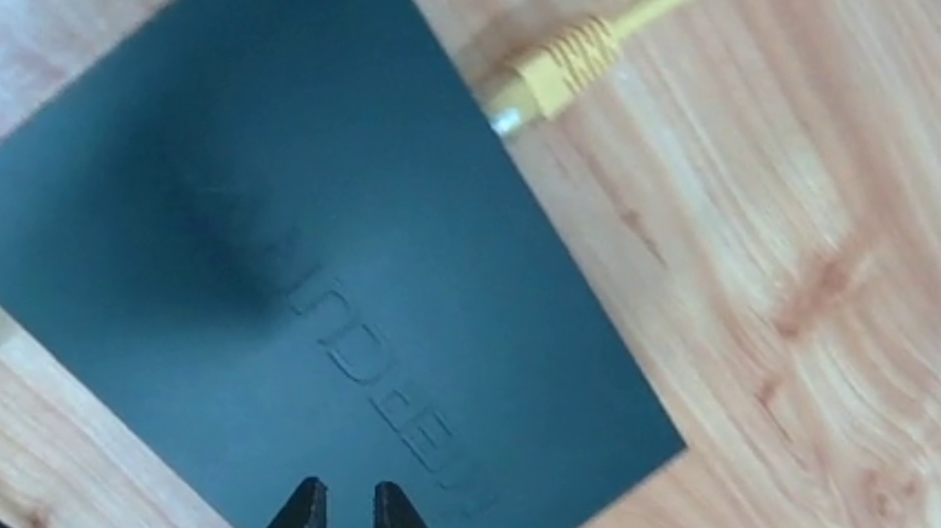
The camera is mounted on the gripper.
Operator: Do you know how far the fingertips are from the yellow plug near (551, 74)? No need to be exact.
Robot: About 10 cm
